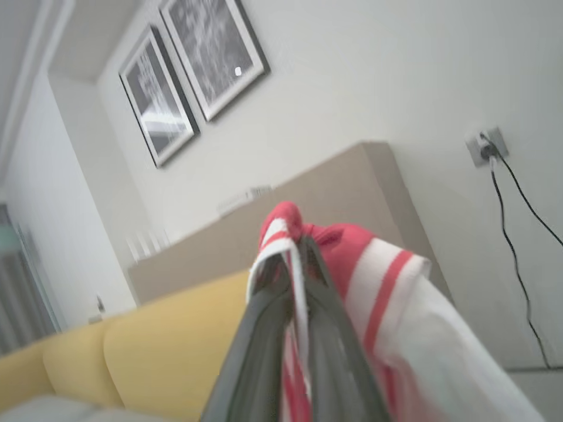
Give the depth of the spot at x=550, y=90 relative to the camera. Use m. 0.67
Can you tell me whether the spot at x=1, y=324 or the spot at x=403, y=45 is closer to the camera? spot at x=403, y=45
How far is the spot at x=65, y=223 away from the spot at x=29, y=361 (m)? 0.97
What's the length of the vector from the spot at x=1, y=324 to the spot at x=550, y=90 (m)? 3.83
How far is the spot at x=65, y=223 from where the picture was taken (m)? 1.92
